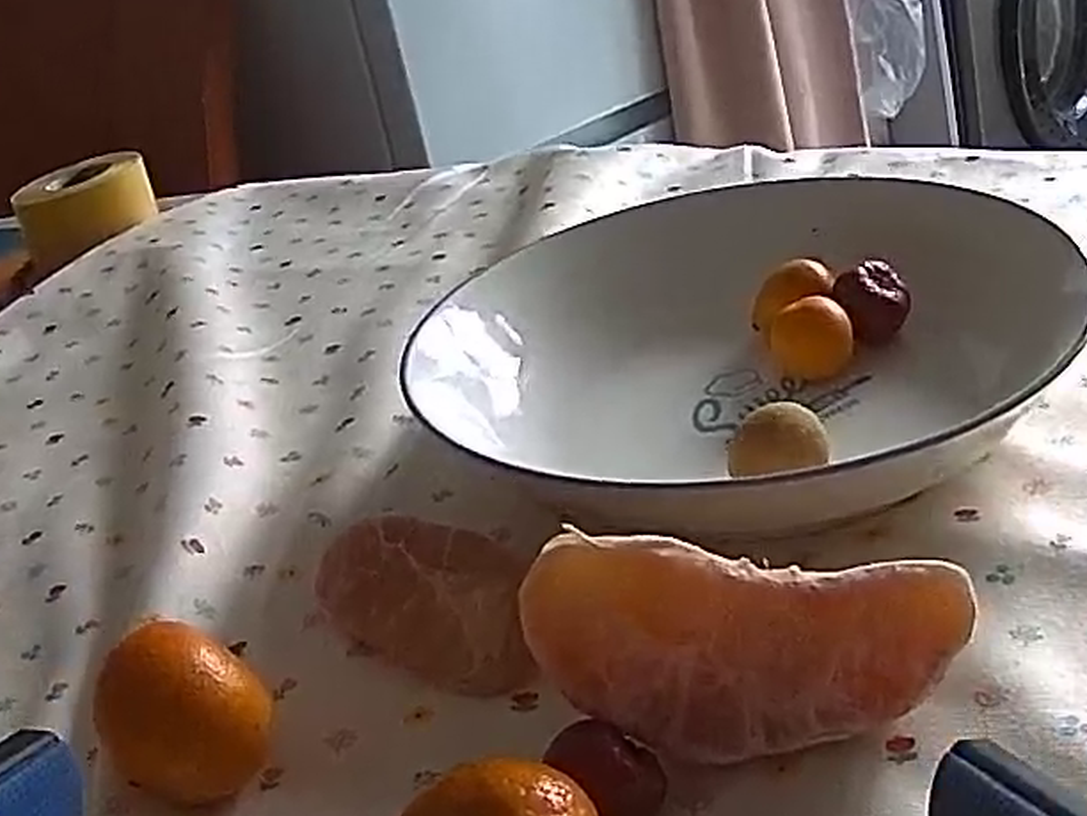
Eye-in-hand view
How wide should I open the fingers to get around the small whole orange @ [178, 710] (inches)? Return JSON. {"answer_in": 1.7}
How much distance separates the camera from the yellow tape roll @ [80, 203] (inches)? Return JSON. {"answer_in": 27.5}
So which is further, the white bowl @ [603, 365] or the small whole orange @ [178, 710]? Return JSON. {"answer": "white bowl"}
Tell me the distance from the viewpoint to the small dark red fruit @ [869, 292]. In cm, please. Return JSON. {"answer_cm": 40.2}
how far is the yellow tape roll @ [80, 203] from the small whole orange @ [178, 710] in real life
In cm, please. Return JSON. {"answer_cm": 48.4}
